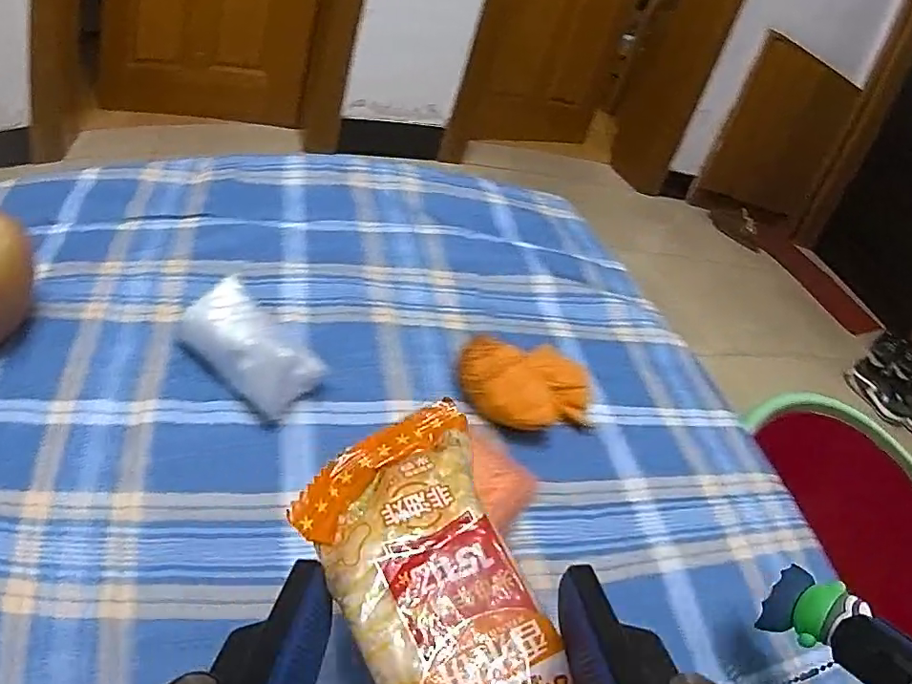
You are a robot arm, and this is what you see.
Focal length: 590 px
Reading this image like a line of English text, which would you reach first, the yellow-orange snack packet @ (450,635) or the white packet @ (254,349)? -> The white packet.
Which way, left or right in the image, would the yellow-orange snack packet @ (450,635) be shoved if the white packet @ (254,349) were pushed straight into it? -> Right.
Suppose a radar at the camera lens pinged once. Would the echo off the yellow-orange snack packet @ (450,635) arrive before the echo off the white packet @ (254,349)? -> Yes.
